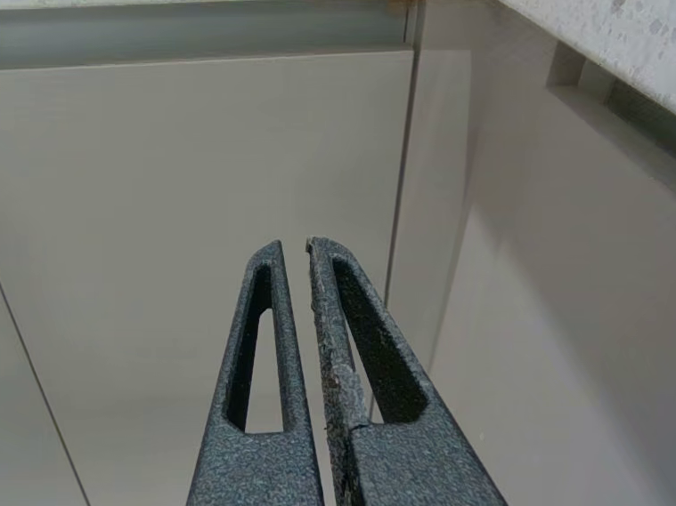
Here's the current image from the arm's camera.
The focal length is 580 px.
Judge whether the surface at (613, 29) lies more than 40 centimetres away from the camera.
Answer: no
